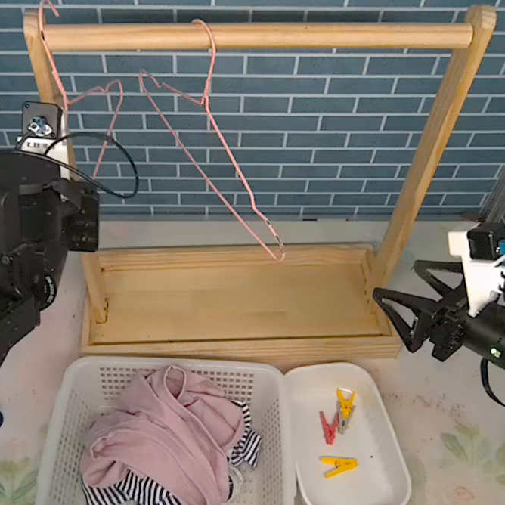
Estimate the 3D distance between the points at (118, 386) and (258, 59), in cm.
61.5
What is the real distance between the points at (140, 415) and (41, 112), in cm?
49.3
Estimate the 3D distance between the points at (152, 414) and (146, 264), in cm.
38.5
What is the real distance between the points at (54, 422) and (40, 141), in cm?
48.7
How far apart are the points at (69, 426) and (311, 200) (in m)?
0.713
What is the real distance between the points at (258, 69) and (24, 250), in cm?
70.3
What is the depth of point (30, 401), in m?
0.960
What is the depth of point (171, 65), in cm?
98.9
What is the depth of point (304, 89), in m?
1.028
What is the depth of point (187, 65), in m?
0.994
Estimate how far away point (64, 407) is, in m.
0.846
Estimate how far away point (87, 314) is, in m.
1.014
